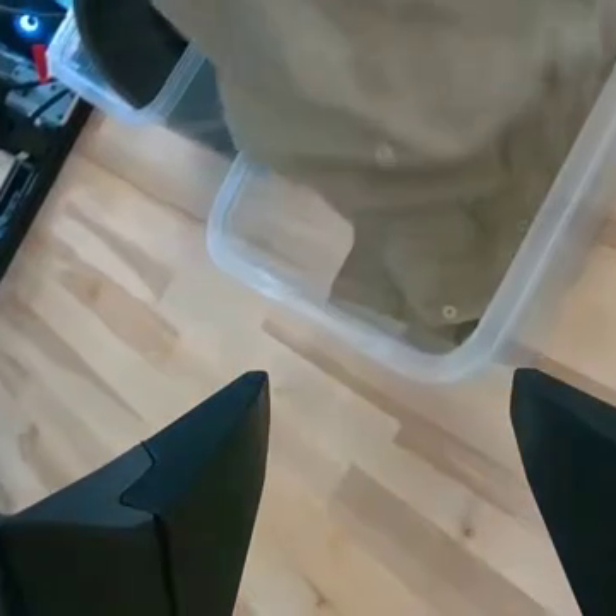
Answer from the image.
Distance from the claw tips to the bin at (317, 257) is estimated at 362 mm.
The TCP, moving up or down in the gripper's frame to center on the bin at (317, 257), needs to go 68 mm down.
